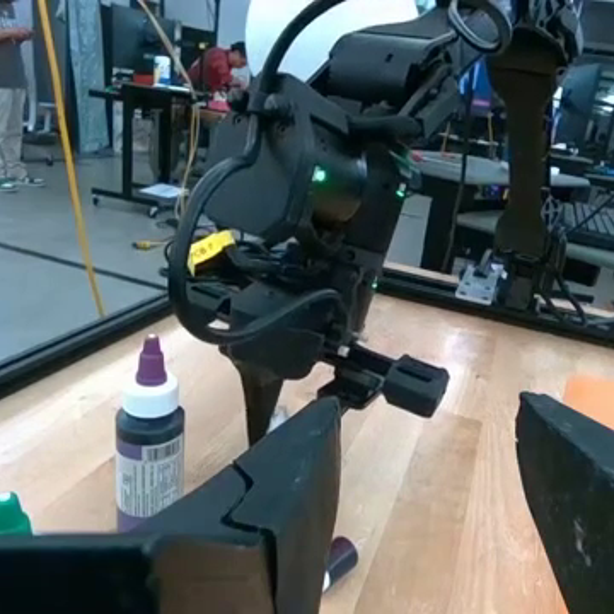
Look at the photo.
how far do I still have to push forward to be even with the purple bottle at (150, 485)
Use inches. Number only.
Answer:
5.5
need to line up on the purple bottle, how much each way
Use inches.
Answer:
left by 5.0, down by 4.9
